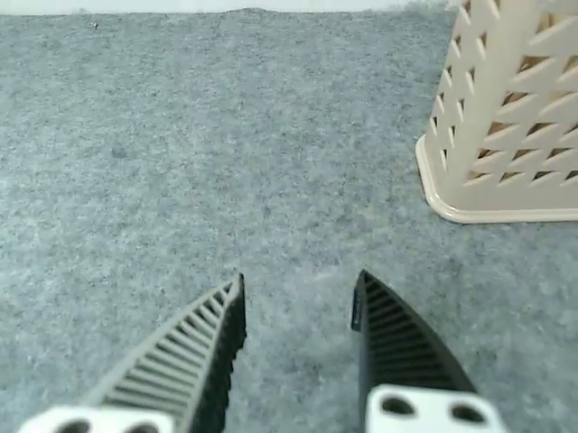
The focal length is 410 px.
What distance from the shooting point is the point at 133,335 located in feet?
0.650

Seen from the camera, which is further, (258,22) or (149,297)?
(258,22)

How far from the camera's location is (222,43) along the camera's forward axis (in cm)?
34.8

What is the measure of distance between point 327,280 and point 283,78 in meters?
0.177

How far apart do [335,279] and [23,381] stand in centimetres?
15.6

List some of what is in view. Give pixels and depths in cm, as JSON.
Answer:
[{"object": "basket", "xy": [507, 118], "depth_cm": 17.9}]

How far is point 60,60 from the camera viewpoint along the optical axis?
36.1cm

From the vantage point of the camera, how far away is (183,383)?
0.084m

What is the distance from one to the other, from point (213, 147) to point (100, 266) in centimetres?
10.4

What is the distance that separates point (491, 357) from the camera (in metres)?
0.178

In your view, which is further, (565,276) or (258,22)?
(258,22)

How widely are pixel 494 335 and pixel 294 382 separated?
9.2 cm

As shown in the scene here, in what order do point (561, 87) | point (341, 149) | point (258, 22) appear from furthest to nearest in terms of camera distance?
1. point (258, 22)
2. point (341, 149)
3. point (561, 87)

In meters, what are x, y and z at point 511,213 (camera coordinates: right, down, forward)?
(0.119, -0.003, 0.218)

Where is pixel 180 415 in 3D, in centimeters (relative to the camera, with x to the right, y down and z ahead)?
(-2.0, 3.7, 7.7)

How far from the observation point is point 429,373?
3.34 inches

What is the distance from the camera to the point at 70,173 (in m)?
0.272

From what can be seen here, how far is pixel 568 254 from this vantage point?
0.204 metres
